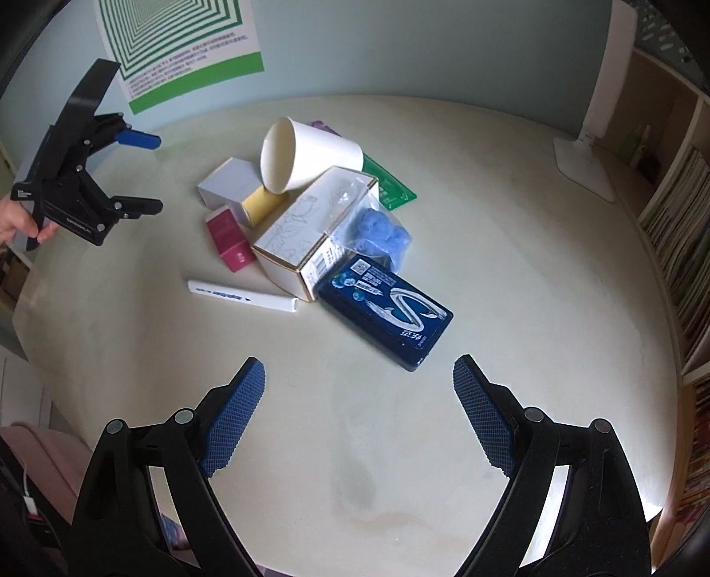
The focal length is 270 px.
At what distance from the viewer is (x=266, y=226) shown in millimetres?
263

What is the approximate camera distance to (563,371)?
6.72 inches

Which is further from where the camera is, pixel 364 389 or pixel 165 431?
pixel 364 389

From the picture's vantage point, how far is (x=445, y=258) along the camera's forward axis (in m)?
0.232

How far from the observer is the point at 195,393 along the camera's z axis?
182 mm

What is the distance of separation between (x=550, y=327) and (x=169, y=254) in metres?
0.400

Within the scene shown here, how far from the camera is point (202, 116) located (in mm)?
488

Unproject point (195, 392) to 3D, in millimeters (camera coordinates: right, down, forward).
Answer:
(-134, 85, 183)

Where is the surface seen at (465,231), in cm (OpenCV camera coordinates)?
(10.3, -5.5, 24.6)

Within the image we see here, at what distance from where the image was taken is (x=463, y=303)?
20.9 centimetres

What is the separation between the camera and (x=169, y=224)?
0.942ft

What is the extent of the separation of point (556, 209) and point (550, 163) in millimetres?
121

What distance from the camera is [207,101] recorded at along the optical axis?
0.468 meters

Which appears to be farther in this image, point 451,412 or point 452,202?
point 452,202

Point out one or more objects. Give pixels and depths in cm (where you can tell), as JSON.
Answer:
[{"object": "green packet", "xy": [388, 182], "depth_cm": 28.1}, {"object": "green-and-white poster", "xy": [187, 45]}, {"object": "navy box", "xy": [386, 313], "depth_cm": 18.5}]

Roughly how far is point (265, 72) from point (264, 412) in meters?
0.607

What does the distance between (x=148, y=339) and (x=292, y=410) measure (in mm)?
169

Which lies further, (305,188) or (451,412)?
(305,188)
